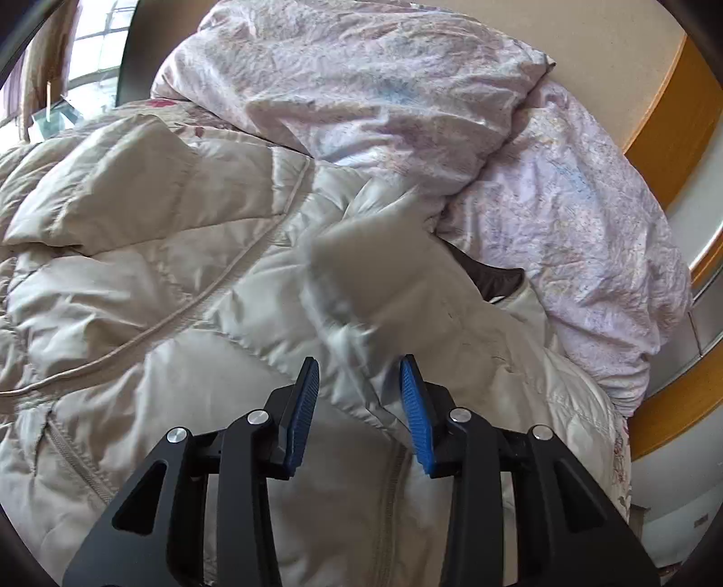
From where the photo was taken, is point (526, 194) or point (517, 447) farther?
point (526, 194)

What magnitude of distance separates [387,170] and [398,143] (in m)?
0.038

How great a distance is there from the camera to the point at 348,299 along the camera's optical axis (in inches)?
4.45

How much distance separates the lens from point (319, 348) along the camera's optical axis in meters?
0.154

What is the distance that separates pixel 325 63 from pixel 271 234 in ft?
0.935

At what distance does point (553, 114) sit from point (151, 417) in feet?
1.623

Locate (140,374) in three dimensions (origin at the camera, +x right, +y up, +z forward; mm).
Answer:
(-98, -36, 91)

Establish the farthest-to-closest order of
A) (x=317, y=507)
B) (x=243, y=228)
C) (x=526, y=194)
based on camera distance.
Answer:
(x=526, y=194), (x=243, y=228), (x=317, y=507)

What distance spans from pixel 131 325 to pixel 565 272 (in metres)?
0.441

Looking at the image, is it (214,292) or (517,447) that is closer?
(517,447)

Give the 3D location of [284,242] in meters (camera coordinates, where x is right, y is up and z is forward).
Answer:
(-0.058, 0.039, 0.204)

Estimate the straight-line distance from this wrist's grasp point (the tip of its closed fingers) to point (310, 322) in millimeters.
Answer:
50

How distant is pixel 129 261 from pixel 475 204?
36.3 cm

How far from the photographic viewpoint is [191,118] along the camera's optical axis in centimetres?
31.1

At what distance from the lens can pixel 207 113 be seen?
0.337 metres

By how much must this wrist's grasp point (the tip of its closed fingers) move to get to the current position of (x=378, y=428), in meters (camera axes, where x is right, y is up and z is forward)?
(0.009, -0.038, 0.011)

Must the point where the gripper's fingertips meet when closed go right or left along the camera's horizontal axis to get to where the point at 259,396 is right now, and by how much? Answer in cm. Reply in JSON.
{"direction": "left", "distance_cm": 4.7}

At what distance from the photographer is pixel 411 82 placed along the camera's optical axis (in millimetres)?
270

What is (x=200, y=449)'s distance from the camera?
64 millimetres

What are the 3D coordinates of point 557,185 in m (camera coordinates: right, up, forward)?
(0.263, 0.145, 0.282)

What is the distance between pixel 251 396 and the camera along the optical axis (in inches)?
4.40

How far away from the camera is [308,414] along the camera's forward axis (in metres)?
0.091

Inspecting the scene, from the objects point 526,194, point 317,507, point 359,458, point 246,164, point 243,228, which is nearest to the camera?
point 317,507

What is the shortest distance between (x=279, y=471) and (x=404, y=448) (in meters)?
0.099

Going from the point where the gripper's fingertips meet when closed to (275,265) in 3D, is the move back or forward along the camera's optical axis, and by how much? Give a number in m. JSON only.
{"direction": "forward", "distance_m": 0.055}

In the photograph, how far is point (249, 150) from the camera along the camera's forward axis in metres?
0.247

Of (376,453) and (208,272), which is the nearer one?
(376,453)
